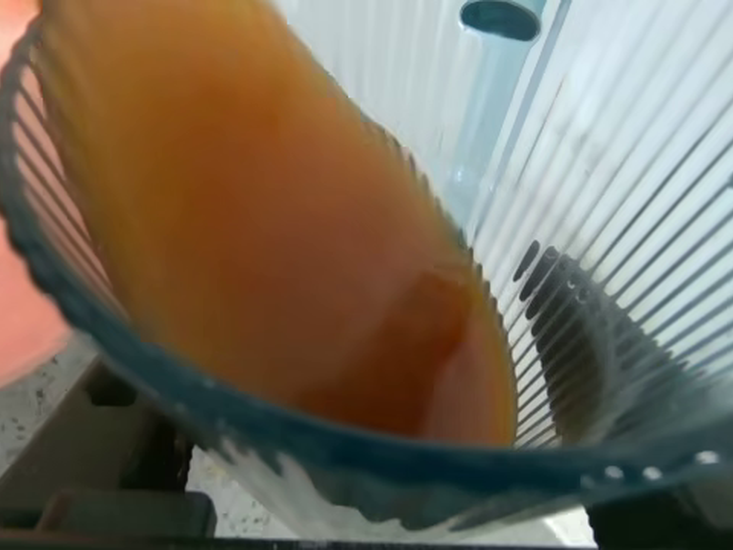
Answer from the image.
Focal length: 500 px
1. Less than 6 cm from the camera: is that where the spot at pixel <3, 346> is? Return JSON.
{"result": false}
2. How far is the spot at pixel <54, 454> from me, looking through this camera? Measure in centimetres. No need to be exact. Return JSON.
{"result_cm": 7}
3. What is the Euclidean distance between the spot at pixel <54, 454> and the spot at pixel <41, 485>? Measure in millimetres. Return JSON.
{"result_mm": 5}
